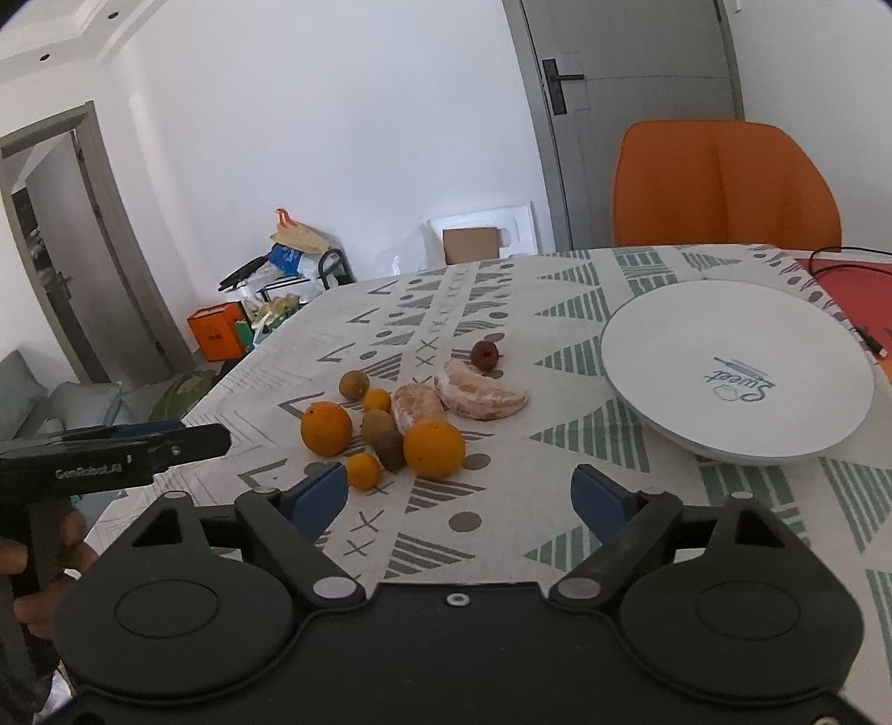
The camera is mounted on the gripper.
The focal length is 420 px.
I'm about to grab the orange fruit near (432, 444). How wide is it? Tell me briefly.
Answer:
Roughly 3.8 cm.
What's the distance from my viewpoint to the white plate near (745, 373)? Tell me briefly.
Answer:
The depth is 25.5 cm.
